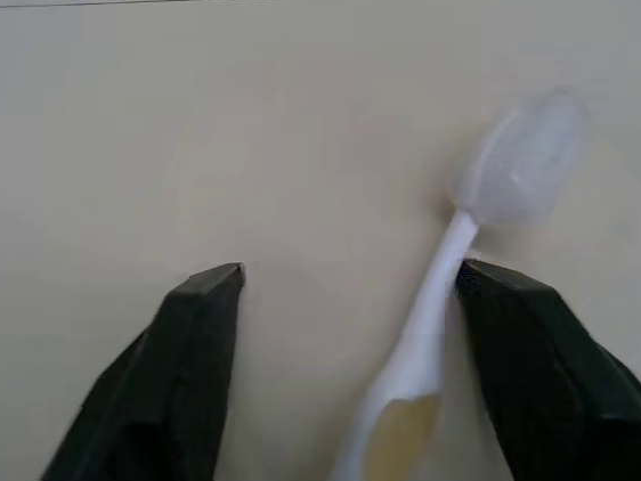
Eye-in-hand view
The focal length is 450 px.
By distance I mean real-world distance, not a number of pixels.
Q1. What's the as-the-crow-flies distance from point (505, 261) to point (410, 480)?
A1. 2 inches

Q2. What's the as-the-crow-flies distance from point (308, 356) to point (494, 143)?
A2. 2 inches

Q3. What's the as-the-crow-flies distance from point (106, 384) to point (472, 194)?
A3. 3 inches

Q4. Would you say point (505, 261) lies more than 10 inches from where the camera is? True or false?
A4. false

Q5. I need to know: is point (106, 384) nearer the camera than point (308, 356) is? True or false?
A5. true

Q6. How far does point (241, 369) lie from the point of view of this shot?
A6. 4 inches

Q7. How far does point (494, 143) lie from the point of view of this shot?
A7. 4 inches

